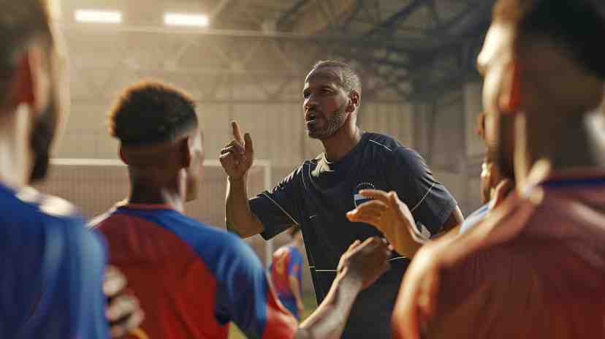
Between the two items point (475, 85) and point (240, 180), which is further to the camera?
point (475, 85)

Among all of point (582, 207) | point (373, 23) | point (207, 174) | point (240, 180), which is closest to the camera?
point (582, 207)

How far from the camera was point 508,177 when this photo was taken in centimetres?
147

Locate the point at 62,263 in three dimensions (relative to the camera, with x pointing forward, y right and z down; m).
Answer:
(1.18, -0.42, 0.16)

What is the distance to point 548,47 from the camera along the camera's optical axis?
3.80 ft

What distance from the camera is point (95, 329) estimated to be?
126 centimetres

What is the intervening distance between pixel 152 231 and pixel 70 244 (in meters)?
0.65

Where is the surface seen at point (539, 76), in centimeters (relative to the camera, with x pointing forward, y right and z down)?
(117, 41, -16)

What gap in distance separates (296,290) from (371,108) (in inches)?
533

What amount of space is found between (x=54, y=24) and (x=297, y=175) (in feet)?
10.0

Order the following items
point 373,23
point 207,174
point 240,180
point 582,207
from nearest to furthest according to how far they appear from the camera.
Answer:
point 582,207 → point 240,180 → point 207,174 → point 373,23

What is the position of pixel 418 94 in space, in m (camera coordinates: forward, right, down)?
(22.16, 3.77, -2.44)

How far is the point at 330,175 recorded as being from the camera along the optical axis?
4.03 m

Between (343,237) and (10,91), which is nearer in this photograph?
(10,91)

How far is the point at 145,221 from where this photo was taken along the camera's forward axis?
1.87 meters

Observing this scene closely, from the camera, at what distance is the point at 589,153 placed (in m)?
1.16

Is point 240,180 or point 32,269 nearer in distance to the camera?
point 32,269

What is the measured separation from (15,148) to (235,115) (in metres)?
20.7

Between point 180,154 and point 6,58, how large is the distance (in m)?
0.86

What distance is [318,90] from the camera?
13.9 ft

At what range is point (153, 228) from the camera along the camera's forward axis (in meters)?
1.85

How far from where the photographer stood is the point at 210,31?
18469 millimetres

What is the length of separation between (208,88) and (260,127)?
204 centimetres
